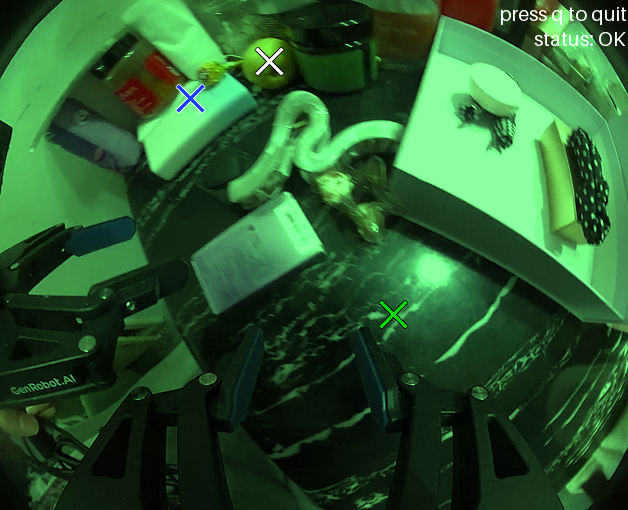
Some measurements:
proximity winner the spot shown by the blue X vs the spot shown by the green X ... the spot shown by the green X
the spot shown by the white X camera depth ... 0.15 metres
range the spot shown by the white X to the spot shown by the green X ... 0.23 metres
